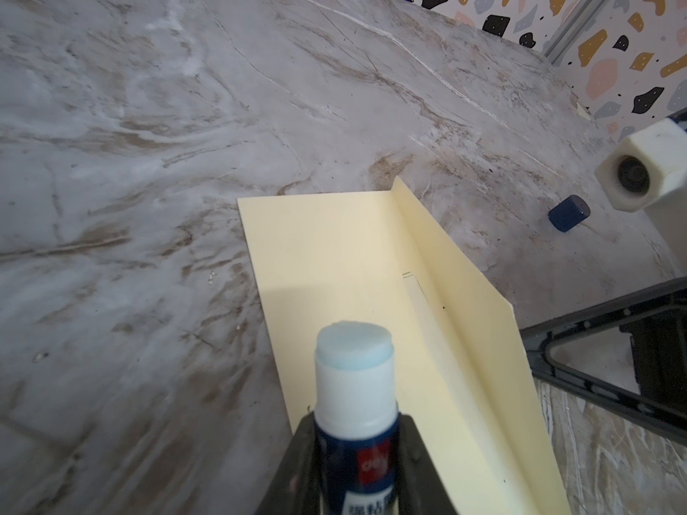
Report the depth value at the small dark blue cap at 569,213. Answer: About 269 mm.
Tell me: the point at 409,281 or the point at 515,275, which is nearer the camera? Answer: The point at 409,281.
Next: the point at 135,383 or the uncapped glue stick at 353,374, which is closer to the camera? Answer: The uncapped glue stick at 353,374.
Measure how much further back the point at 168,102 is relative to the point at 288,330. Answer: About 48 mm.
What's the distance between the small dark blue cap at 569,213 and the point at 288,330? Answer: About 286 mm.
From where this photo was taken, how far away is the point at 31,171? Answer: About 147 mm.
